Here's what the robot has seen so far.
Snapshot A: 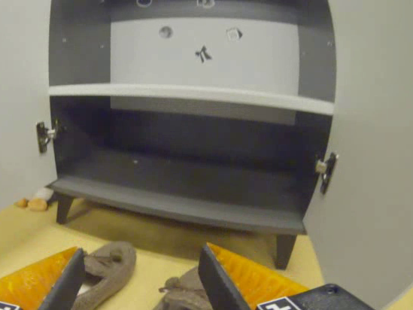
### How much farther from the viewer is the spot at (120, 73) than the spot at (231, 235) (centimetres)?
Approximately 11.5 cm.

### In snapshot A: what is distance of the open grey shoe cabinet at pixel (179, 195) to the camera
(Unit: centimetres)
Approximately 39.3 cm.

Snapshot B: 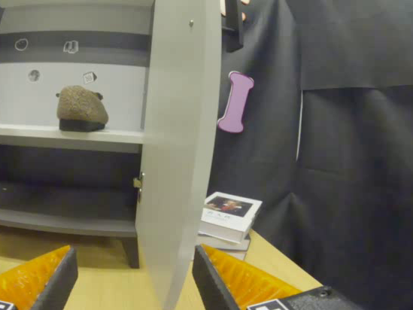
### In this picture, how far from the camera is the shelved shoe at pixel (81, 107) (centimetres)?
Approximately 33.7 cm.

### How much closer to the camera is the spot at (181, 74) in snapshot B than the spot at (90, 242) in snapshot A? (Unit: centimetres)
15.6 cm.

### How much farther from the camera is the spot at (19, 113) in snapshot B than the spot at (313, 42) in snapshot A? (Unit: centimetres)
13.6 cm.

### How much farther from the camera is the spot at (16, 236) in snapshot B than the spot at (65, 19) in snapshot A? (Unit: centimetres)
6.2 cm.

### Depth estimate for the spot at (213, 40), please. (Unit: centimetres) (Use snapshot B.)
Approximately 17.6 cm.

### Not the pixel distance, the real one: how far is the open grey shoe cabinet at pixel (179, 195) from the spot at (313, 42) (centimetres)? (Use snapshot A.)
Approximately 42.4 cm.

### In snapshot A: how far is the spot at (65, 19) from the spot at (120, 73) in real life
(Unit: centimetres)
Approximately 25.5 cm.

